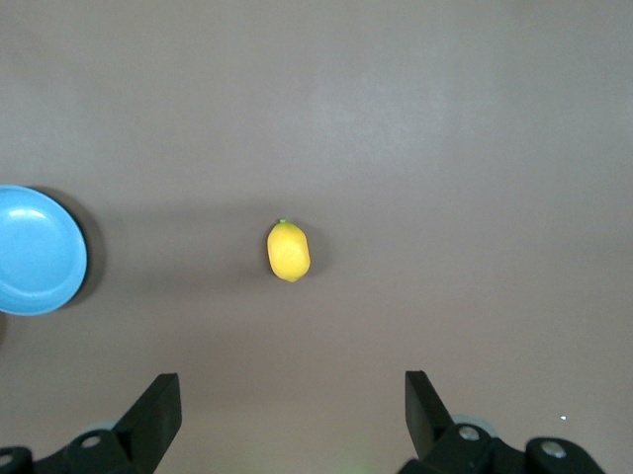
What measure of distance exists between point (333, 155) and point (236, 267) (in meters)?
0.233

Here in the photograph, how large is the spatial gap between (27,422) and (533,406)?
895 mm

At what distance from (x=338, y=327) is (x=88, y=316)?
16.36 inches

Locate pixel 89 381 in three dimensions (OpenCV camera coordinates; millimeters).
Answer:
(-396, 248, 655)

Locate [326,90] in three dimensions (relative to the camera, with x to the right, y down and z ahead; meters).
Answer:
(0.012, -0.218, 0.560)

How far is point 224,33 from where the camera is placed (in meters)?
0.543

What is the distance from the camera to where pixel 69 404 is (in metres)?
0.663

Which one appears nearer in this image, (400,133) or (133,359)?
(400,133)

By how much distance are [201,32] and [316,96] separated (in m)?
0.187

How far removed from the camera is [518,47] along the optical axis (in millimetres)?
551

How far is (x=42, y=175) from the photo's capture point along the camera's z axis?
1.905ft

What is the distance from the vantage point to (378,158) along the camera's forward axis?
582 millimetres

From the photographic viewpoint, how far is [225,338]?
0.640 meters

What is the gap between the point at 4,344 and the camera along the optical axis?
63.8 centimetres

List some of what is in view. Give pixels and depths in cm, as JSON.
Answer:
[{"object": "yellow lemon", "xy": [289, 251], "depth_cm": 55.1}]

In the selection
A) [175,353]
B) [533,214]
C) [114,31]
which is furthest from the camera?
[175,353]

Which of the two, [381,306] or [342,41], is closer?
[342,41]

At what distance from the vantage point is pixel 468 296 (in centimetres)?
62.9
